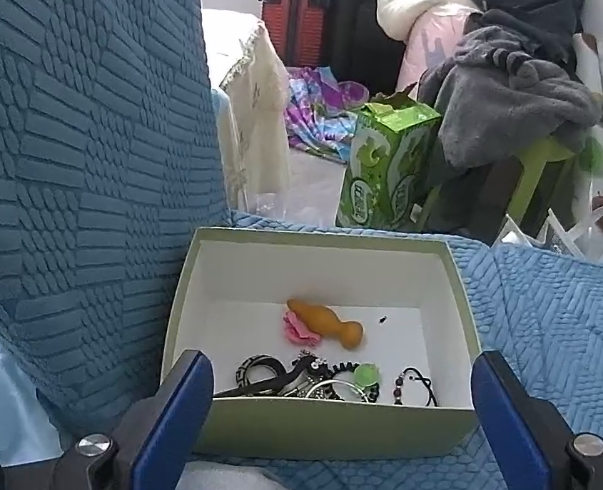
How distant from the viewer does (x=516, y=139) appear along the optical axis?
30.63 inches

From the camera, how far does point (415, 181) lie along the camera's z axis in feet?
3.628

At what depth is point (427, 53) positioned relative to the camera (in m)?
1.118

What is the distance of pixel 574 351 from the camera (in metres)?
0.448

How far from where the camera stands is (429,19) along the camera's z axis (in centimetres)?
109.2

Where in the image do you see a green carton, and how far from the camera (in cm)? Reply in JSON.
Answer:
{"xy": [387, 167], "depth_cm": 96.5}

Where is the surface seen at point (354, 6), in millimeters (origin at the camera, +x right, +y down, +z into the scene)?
(177, -865, 1422)

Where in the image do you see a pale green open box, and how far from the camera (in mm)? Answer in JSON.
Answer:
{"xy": [321, 242], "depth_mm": 416}

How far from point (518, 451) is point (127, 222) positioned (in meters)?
0.301

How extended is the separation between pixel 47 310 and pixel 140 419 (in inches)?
6.37

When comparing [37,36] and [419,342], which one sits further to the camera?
[419,342]

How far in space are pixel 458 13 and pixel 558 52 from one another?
0.983ft

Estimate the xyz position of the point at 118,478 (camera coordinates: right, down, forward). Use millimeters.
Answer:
(-36, 45, 71)

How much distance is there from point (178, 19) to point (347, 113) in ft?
4.021

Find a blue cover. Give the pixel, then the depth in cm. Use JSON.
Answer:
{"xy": [16, 45], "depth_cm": 16.7}

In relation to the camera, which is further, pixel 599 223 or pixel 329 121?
pixel 329 121

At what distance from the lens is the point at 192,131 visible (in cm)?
42.0

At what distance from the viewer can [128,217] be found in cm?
31.6

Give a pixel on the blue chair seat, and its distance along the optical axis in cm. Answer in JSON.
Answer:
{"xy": [599, 331], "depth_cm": 47.1}

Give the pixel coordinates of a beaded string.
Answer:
[414, 385]

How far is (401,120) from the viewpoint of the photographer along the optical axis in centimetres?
93.4

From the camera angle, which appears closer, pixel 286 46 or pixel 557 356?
pixel 557 356

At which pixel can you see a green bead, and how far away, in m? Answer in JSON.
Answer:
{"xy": [365, 375], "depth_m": 0.411}
